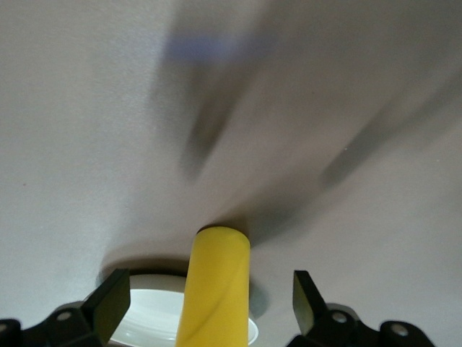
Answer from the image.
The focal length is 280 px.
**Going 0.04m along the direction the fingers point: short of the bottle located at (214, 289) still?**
Nope

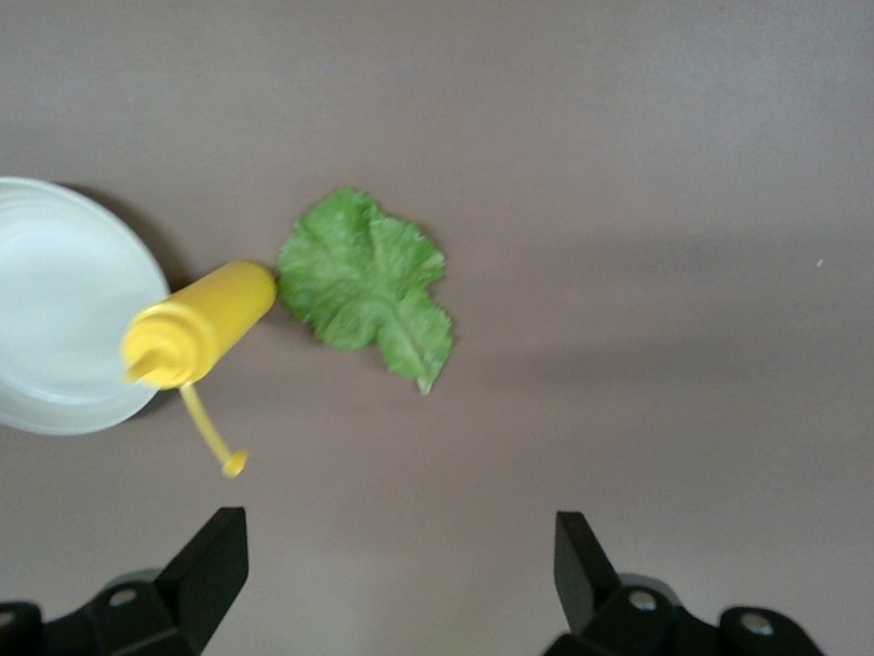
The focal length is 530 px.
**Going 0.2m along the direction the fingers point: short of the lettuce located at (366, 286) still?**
Yep

